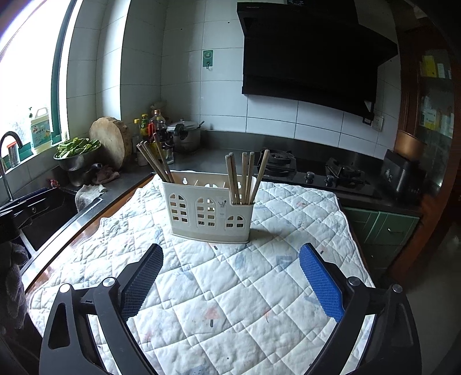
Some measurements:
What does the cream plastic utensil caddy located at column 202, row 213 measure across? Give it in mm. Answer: 189 mm
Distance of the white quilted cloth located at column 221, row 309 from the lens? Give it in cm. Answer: 26.3 cm
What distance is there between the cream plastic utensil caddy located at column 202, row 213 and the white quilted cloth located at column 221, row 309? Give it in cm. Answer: 20.0 cm
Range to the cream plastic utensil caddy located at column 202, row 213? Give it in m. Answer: 0.374 m
